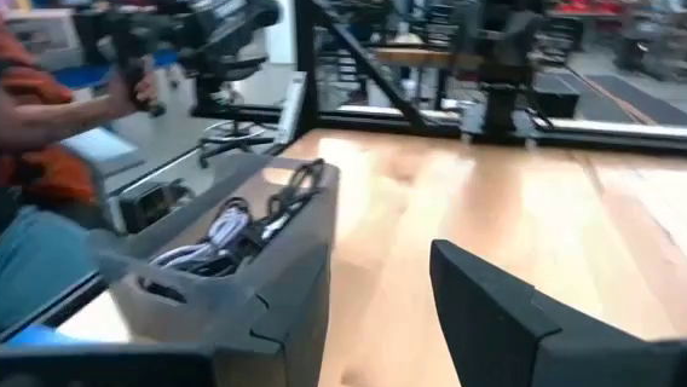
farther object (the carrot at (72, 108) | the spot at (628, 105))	no carrot visible
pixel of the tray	(236, 221)
